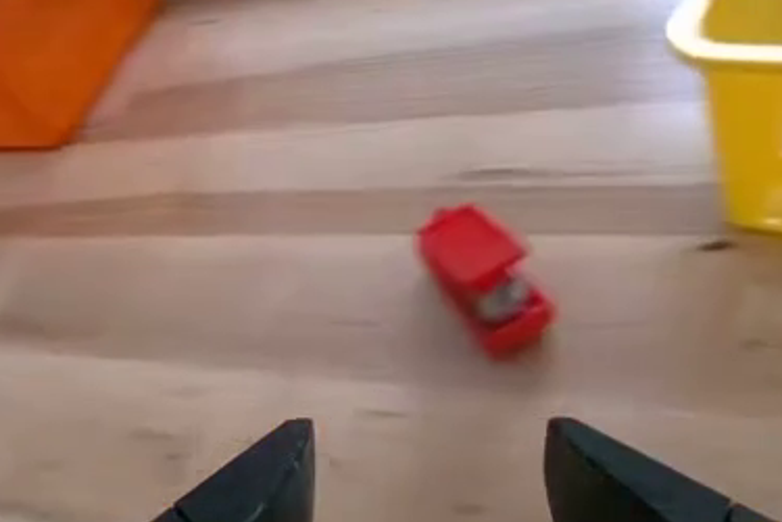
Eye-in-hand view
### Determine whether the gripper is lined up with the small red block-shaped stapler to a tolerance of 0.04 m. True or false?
True.

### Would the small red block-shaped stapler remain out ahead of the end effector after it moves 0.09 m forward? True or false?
False.

